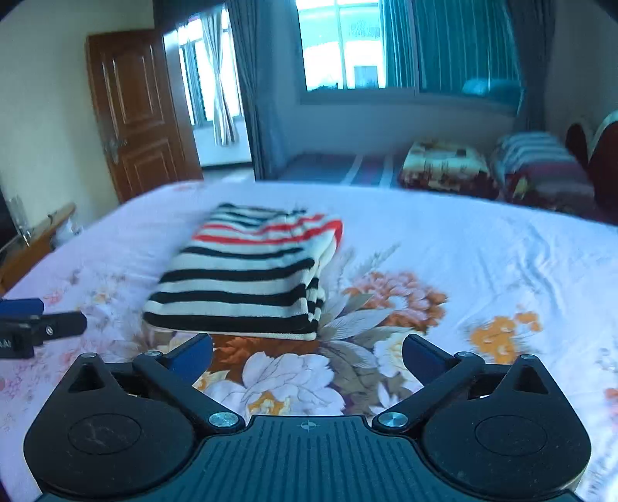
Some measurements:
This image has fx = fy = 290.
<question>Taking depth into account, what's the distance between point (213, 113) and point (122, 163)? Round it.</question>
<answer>roughly 2.2 meters</answer>
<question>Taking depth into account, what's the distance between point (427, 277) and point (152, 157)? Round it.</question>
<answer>roughly 2.3 meters</answer>
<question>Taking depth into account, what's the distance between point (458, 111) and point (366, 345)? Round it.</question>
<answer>roughly 2.0 meters</answer>
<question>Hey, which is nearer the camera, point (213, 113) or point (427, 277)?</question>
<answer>The nearer one is point (427, 277).</answer>
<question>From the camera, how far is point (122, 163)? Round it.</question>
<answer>Roughly 1.7 meters.</answer>
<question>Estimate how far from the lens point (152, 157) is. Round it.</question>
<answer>Roughly 2.0 meters from the viewpoint.</answer>
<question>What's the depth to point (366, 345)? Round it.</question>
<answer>About 0.3 meters.</answer>
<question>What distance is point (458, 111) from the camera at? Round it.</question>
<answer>Approximately 1.6 meters.</answer>
